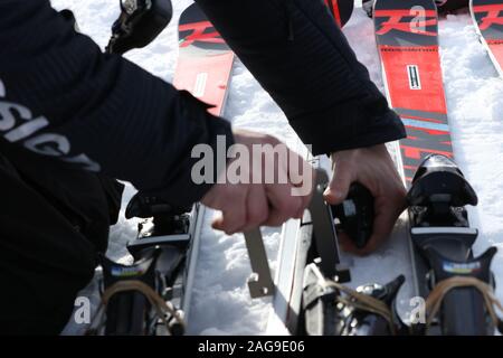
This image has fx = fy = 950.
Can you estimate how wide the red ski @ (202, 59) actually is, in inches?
4.0 in
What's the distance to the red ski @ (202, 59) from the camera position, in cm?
168.1 cm
